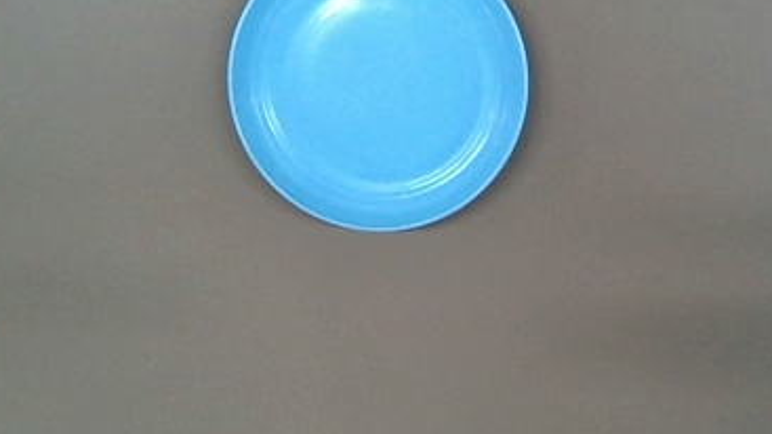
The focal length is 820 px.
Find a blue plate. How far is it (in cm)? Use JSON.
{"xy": [375, 57], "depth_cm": 55.1}
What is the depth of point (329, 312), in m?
0.593
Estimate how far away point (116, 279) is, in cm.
59.4
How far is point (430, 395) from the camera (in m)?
0.603
